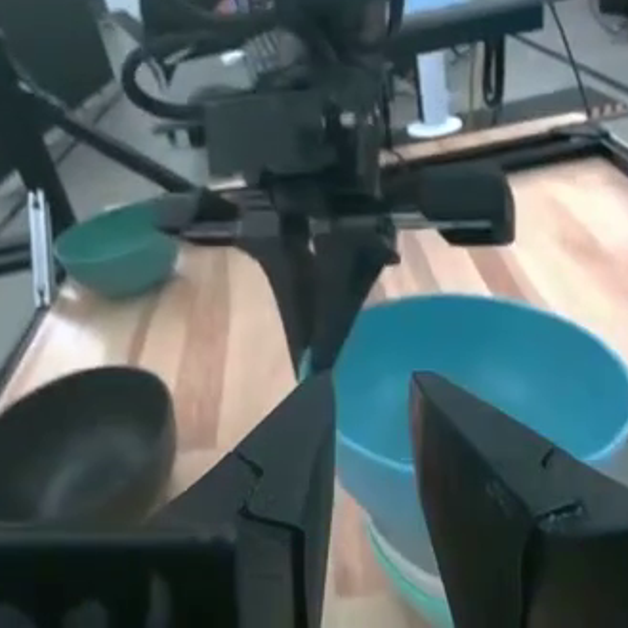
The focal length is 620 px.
**Question:** If I poke the cyan-blue bowl located at (510, 352) on its left side, will it slide toward the centre of the photo?
**Answer:** No

**Question:** To slide the black bowl located at (69, 462) to the horizontal centre of the photo, which way should it move, left or right?
**Answer:** Right

